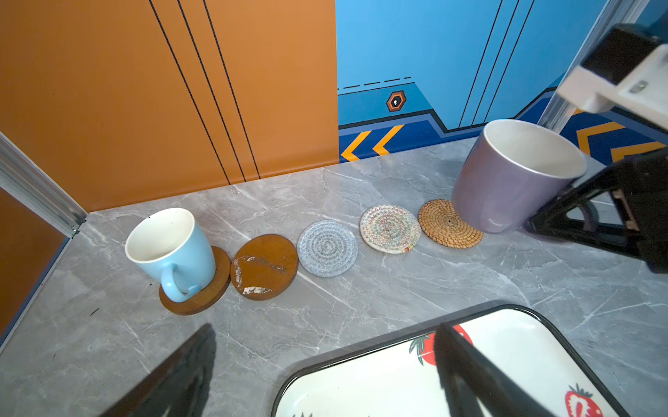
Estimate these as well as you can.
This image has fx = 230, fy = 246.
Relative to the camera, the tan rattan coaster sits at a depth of 42.1 centimeters.
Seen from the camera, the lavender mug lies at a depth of 20.9 centimeters.
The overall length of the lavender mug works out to 11.7 centimeters.
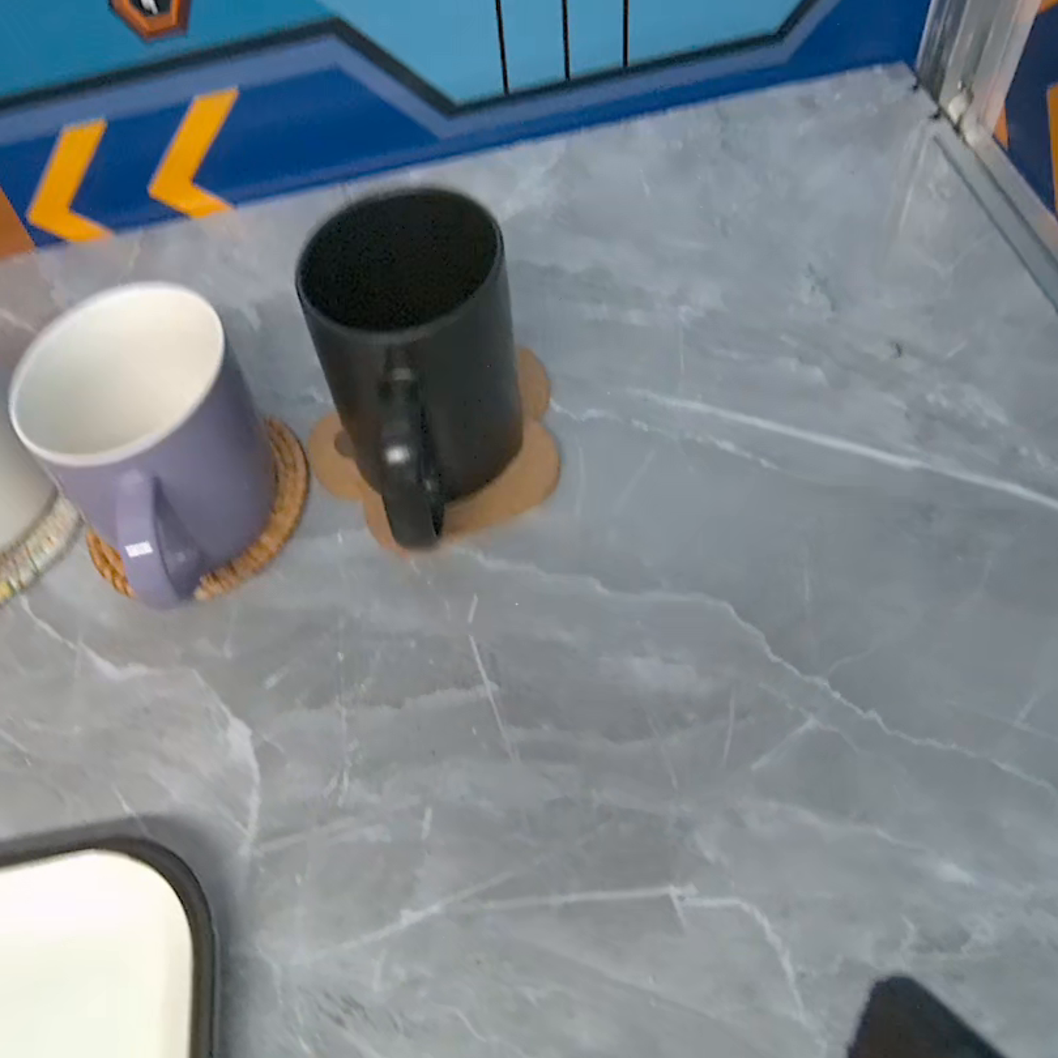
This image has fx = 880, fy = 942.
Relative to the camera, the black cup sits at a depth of 30.9 centimeters.
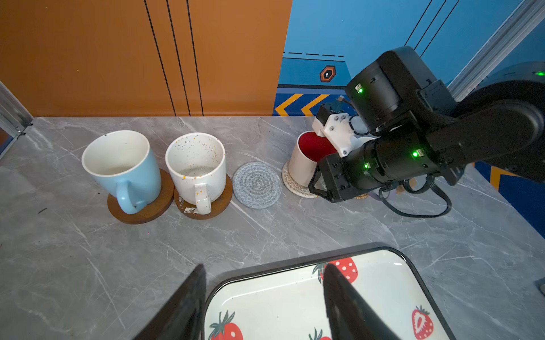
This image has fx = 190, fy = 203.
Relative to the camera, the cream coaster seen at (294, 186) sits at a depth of 41.1 centimeters.
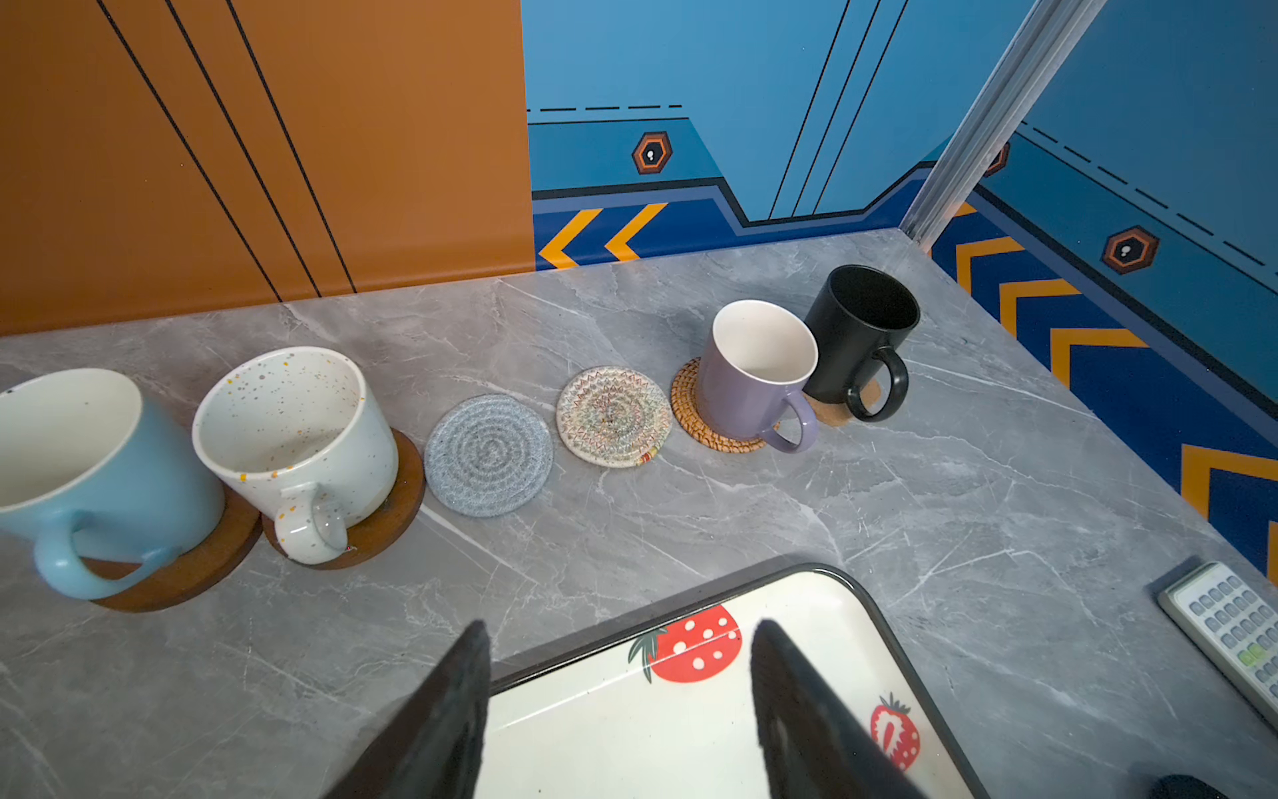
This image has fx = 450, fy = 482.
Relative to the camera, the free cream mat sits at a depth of 41.0 centimeters.
